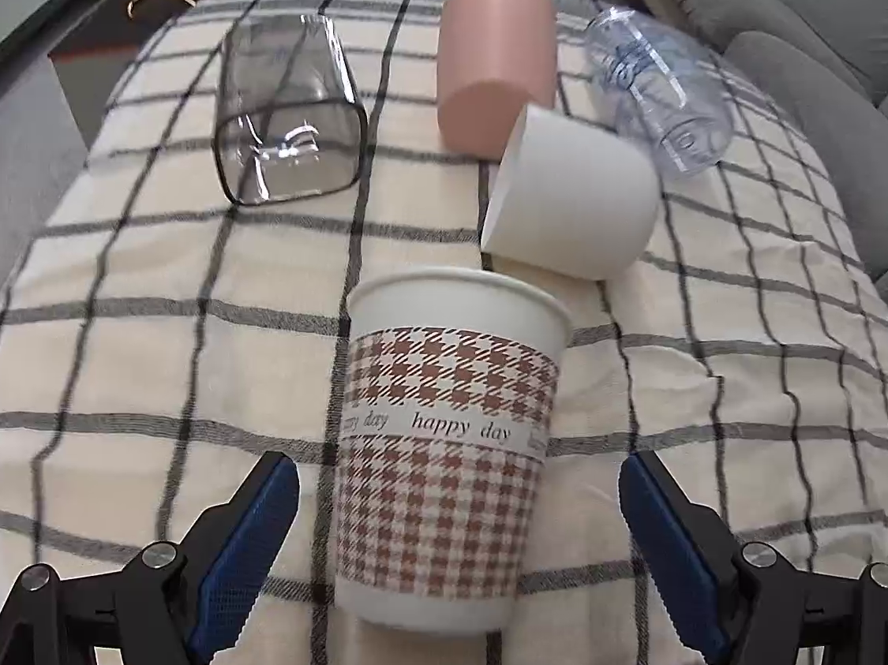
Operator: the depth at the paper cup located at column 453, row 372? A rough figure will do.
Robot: 12 cm.
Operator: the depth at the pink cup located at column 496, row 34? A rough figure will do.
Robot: 22 cm.
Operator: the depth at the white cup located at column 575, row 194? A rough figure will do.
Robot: 18 cm.
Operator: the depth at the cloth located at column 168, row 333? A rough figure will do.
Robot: 17 cm.
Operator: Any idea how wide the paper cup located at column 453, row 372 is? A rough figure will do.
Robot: 6 cm.
